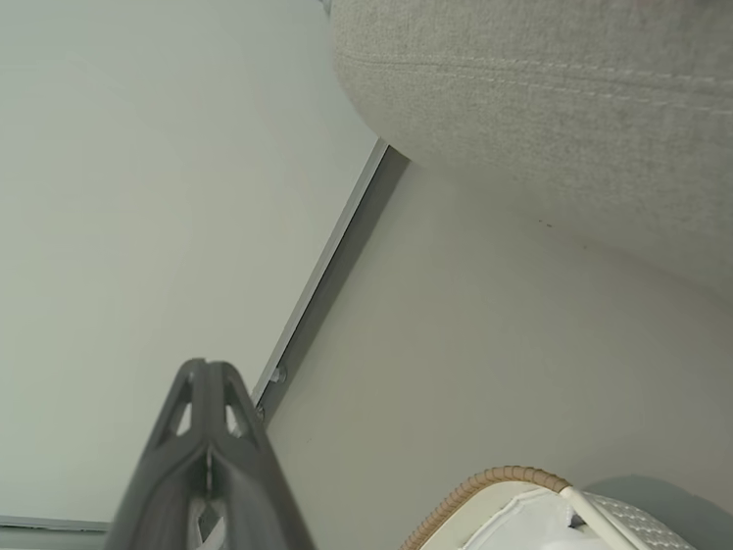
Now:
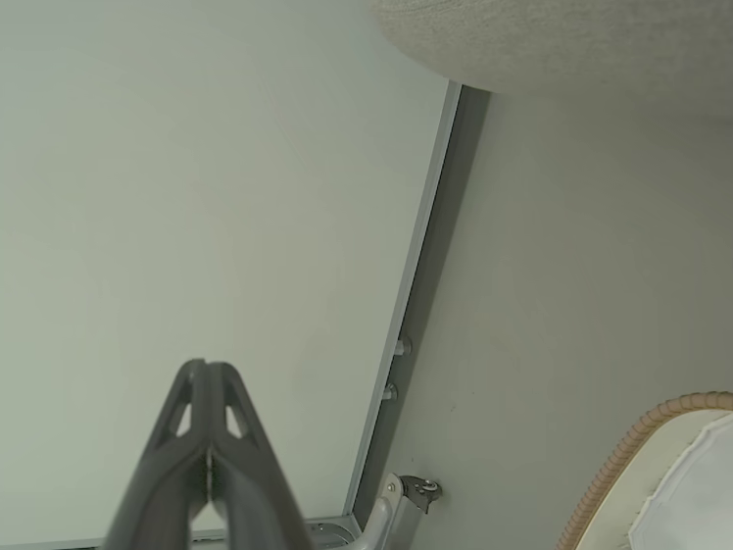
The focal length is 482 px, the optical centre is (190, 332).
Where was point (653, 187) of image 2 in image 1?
[515, 284]
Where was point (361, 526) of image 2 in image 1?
[202, 537]
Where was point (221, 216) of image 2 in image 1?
[142, 206]
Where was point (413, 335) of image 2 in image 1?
[290, 366]
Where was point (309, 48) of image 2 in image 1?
[263, 70]
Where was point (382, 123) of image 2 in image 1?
[311, 162]
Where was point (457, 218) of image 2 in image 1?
[352, 268]
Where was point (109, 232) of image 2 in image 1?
[20, 189]
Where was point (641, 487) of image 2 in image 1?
[455, 539]
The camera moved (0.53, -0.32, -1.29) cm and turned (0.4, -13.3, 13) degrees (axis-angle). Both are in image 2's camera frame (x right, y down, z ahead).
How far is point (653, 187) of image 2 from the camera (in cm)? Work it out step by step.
In image 1: (515, 284)
Lens distortion: too large to triangulate
Depth: about 46.0 cm
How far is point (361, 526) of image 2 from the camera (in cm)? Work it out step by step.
In image 1: (202, 537)
Lens distortion: small
With the camera's turn undone = (202, 537) rotated by (-0.4, 13.3, -13) degrees = (365, 529)
Shift in x = 365 - 361 = 4 px, too small to triangulate
Depth: about 106.8 cm
